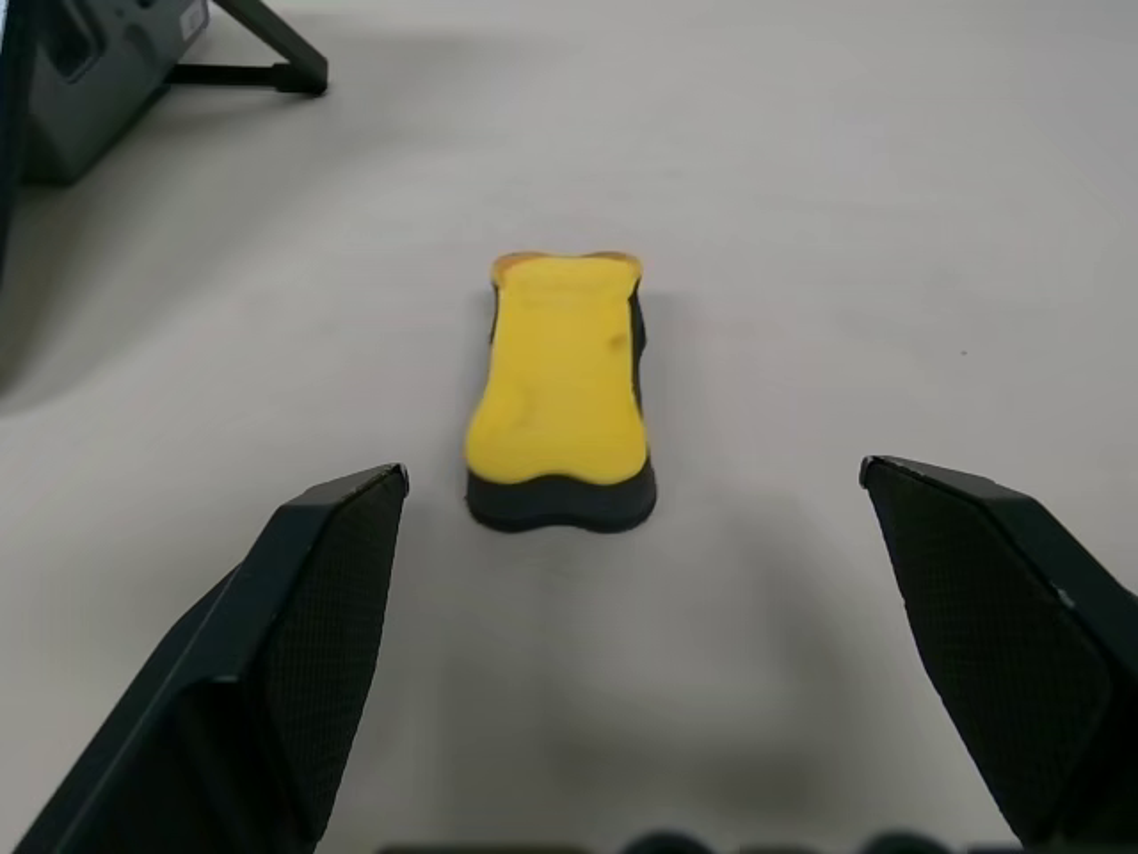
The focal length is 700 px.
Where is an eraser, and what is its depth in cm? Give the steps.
Location: (557, 394)
Endpoints: (484, 393), (639, 393)
Size in the image = 639 − 484 = 155 px
Actual size ≈ 3.0 cm
Distance = focal length × actual size ÷ size in the image = 700 × 3.0 ÷ 155 = 13.5 cm
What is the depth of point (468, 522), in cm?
13.4
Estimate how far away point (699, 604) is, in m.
0.122
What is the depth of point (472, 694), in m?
0.112
